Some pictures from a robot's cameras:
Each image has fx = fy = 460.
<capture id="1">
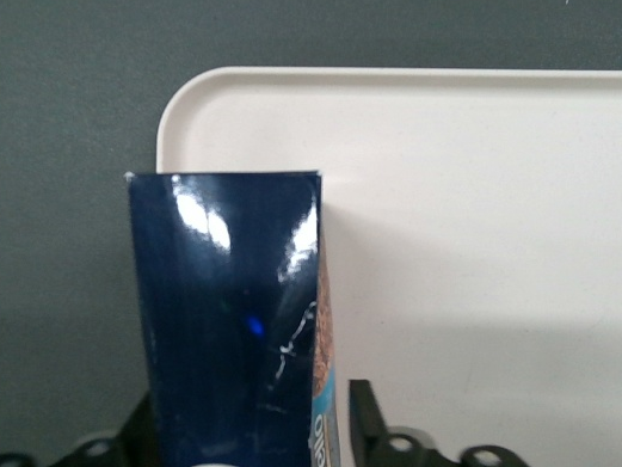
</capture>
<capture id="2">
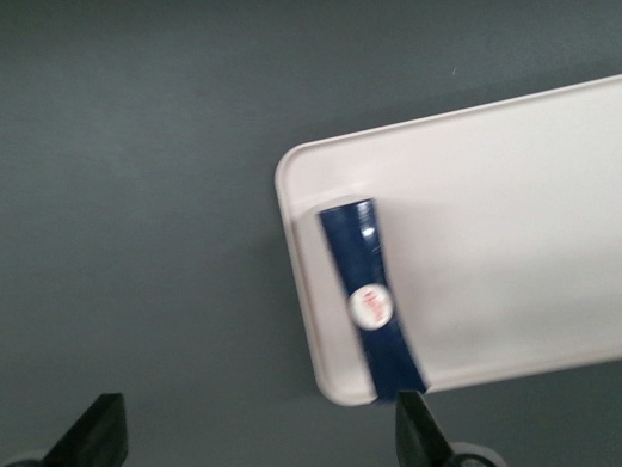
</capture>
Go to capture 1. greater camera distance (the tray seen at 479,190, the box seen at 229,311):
the tray
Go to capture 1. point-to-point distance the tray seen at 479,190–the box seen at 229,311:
14 centimetres
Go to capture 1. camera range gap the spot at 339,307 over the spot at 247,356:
9 centimetres
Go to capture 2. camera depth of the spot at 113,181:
43 centimetres
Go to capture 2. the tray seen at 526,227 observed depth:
44 centimetres
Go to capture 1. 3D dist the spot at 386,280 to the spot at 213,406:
11 centimetres
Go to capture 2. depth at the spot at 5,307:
44 centimetres
